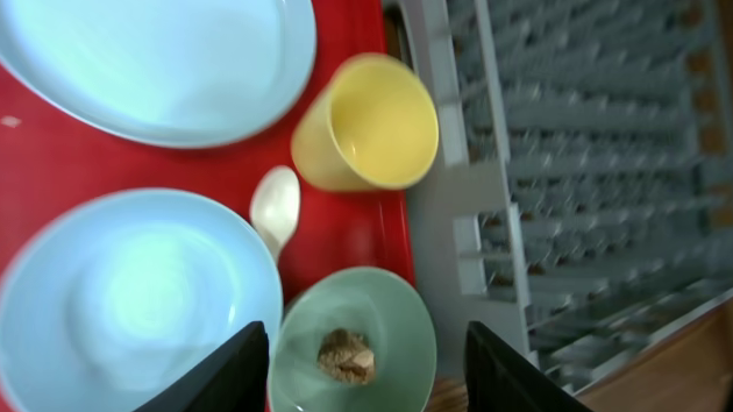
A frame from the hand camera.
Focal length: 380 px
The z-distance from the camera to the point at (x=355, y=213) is 29.3 centimetres.
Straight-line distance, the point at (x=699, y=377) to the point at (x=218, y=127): 76.6 centimetres.
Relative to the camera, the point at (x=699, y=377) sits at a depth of 57.5 centimetres.
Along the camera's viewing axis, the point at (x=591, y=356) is 29.2 centimetres out.
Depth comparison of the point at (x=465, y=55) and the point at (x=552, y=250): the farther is the point at (x=552, y=250).
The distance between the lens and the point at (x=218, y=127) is 24.4 centimetres.
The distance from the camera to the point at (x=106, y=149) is 21.5 centimetres.
